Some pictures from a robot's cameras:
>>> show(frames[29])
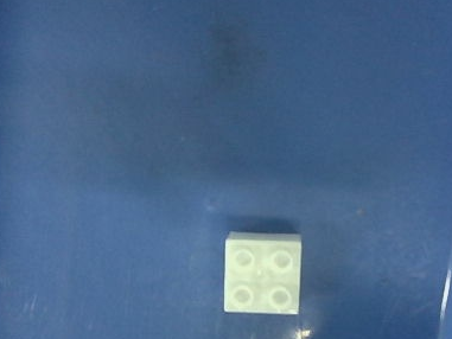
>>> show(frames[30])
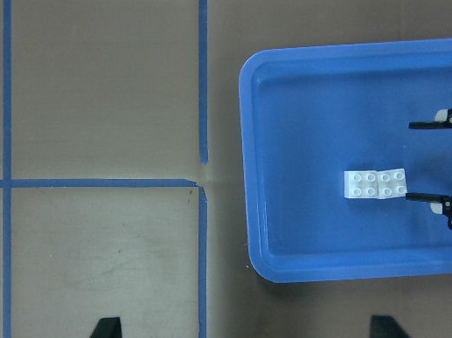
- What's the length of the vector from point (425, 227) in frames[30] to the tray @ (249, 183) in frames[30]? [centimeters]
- About 22.3 cm.
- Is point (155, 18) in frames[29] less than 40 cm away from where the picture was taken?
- Yep.
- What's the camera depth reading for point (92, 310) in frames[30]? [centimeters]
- About 48.8 cm.
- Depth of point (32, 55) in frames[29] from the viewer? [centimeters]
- About 25.1 cm.
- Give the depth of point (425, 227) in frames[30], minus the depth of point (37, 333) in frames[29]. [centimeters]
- 23.1 cm.
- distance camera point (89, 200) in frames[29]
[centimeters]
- About 25.3 cm.
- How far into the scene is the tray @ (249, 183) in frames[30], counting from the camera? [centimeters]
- About 46.0 cm.
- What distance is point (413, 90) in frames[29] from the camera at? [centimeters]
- About 23.2 cm.
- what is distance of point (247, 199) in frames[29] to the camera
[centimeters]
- About 24.4 cm.
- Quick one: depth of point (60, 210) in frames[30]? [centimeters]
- About 49.0 cm.
